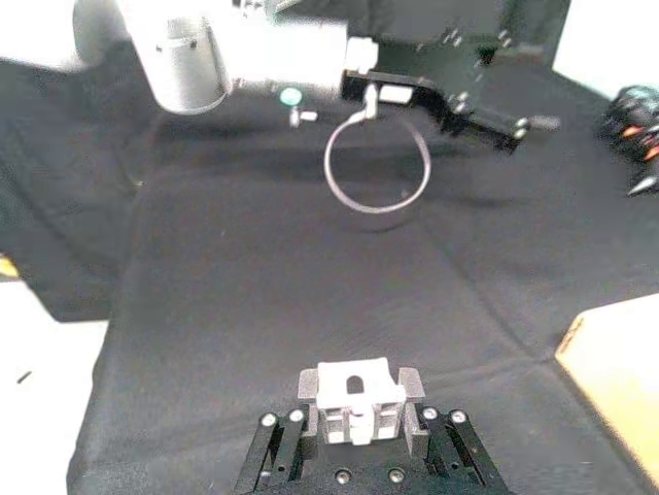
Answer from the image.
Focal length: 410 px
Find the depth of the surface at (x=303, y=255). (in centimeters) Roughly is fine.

31 centimeters

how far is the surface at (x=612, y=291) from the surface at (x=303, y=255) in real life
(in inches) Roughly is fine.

9 inches

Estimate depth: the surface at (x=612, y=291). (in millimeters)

285 millimeters

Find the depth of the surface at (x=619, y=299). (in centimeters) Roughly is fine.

28 centimeters

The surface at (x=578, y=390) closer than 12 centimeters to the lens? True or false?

false

